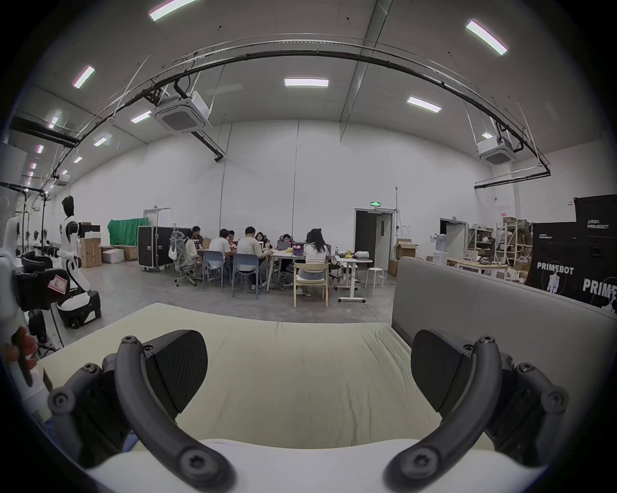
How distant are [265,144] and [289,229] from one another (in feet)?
10.50

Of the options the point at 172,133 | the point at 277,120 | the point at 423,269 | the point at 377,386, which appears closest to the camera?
the point at 377,386

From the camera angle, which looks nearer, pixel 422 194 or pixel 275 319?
pixel 275 319

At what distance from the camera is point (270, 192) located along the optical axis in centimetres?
583.1

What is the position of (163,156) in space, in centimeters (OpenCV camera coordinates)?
(-619.1, -388.1, 555.0)

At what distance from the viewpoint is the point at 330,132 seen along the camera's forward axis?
5759mm

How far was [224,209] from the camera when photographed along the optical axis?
229.00 inches

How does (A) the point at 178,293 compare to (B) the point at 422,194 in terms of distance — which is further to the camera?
(B) the point at 422,194

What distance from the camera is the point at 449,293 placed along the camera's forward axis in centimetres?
63.5

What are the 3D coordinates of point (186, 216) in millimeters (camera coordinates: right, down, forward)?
(-4515, -1134, 5784)

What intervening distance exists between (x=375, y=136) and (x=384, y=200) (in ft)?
8.29

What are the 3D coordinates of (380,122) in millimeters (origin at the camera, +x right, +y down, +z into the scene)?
(2667, -4611, 5418)

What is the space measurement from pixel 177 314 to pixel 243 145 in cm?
635.5

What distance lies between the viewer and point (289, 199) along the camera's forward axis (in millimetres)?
5861

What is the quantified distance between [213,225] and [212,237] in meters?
0.44

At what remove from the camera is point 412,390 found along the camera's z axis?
531mm

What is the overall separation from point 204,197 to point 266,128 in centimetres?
339.3

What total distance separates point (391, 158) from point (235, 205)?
5.89m

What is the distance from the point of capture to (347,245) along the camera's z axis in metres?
6.00

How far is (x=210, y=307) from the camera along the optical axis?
8.036ft

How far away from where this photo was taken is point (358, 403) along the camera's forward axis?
51.4 centimetres

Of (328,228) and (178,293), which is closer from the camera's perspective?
(178,293)

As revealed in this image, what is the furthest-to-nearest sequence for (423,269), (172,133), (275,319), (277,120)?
(277,120) > (172,133) > (275,319) > (423,269)
